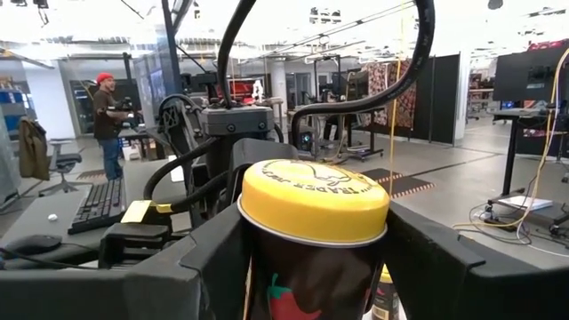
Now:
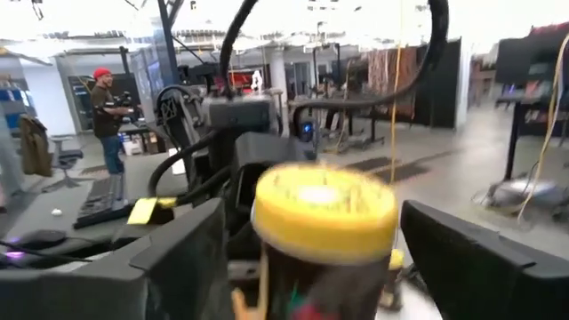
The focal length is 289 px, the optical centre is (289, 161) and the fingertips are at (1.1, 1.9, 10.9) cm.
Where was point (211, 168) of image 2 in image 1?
[208, 177]
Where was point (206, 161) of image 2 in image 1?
[204, 171]
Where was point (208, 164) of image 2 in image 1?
[206, 173]
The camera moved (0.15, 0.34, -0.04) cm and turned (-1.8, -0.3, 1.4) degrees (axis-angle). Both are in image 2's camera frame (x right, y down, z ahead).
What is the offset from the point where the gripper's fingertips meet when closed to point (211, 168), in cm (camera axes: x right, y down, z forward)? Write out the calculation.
Match in image 1: (208, 177)
Lens distortion: small
With the camera's turn undone = (208, 177) rotated by (1.8, 0.3, -1.4) degrees = (210, 170)
Shift in y = 170 − 168 = 2 px, too small to triangulate
Depth ≈ 25.8 cm
Right of the camera = (x − centre x) × depth ÷ focal length = (211 − 289) × 25.8 ÷ 289 = -7.0 cm
Down from the camera = (y − centre y) × depth ÷ focal length = (168 − 161) × 25.8 ÷ 289 = 0.6 cm
From the fingertips = (right, down, depth) − fingertips = (-7.0, 0.6, 25.8) − (1.1, 1.9, 10.9) = (-8.1, -1.3, 14.9) cm
Between the fingers? no
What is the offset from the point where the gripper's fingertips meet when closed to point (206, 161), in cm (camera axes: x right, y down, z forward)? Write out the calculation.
Match in image 1: (204, 171)
Lens distortion: small
With the camera's turn undone = (204, 171) rotated by (1.8, 0.3, -1.4) degrees = (206, 164)
Shift in y = 164 − 161 = 3 px, too small to triangulate
Depth ≈ 26.5 cm
Right of the camera = (x − centre x) × depth ÷ focal length = (206 − 289) × 26.5 ÷ 289 = -7.6 cm
Down from the camera = (y − centre y) × depth ÷ focal length = (161 − 161) × 26.5 ÷ 289 = 0.0 cm
From the fingertips = (right, down, depth) − fingertips = (-7.6, 0.0, 26.5) − (1.1, 1.9, 10.9) = (-8.7, -1.9, 15.6) cm
Between the fingers? no
